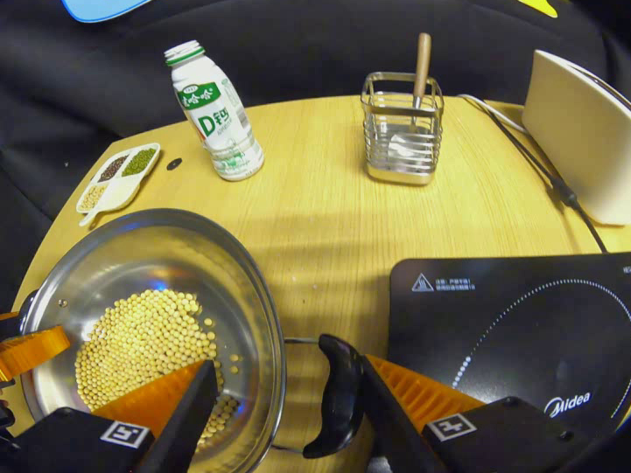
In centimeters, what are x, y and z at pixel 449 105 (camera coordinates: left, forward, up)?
(-22.8, 38.2, 24.4)

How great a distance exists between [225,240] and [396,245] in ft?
0.494

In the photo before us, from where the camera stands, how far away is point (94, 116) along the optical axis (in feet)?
1.549

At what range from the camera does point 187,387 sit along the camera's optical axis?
0.337 ft

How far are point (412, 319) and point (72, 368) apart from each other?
0.306 metres

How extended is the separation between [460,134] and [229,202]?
1.069 ft

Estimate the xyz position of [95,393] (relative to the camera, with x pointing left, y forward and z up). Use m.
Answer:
(0.197, 0.160, -0.167)

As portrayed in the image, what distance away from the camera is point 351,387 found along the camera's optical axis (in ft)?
0.390

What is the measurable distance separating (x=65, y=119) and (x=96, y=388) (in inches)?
27.72

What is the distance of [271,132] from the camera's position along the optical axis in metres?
0.396

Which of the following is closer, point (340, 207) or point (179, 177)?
point (340, 207)

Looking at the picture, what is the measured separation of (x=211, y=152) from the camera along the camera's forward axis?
0.298 m

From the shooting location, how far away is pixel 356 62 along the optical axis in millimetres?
461

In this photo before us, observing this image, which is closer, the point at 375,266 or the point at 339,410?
the point at 339,410

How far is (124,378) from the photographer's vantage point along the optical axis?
0.578ft

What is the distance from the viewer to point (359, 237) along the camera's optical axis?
0.852ft

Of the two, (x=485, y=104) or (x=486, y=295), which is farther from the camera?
(x=485, y=104)

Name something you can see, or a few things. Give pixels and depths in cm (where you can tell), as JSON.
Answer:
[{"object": "black induction cooktop", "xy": [525, 323]}, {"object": "wire utensil holder", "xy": [403, 130]}, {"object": "white toaster", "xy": [595, 139]}, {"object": "drink bottle", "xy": [214, 114], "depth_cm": 25.2}, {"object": "pot", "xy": [140, 261], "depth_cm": 22.1}]
